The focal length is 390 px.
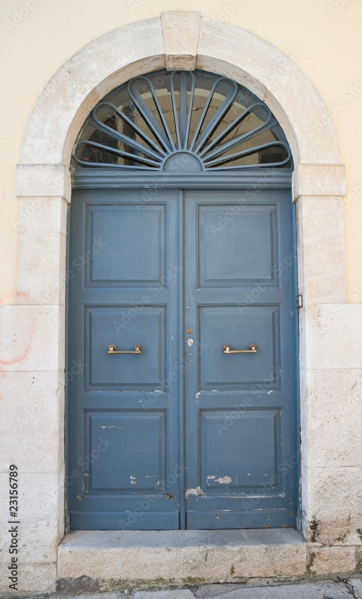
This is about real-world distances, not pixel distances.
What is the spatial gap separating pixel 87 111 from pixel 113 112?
0.73 ft

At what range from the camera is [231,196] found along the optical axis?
3.18 metres

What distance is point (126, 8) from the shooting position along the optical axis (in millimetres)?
3018

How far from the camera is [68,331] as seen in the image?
10.0 feet

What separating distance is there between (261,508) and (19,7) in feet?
14.2

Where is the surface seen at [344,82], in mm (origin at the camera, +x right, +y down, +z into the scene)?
(1276, -1691, 3029)

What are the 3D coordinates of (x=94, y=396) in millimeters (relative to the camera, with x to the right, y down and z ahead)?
(-682, 767, 3064)

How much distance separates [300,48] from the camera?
303 cm

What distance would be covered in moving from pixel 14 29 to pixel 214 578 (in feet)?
14.3

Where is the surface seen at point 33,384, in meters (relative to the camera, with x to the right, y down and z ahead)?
(-1.07, 0.62, 2.83)

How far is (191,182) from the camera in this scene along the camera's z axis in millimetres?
3090

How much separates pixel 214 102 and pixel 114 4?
1052 mm

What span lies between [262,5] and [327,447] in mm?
3428

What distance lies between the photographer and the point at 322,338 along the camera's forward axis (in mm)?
2893

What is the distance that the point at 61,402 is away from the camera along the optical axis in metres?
2.90

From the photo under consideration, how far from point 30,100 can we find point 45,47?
434mm

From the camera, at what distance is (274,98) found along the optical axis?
302cm

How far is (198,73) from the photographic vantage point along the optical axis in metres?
3.22

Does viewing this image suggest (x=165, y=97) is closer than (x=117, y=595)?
No
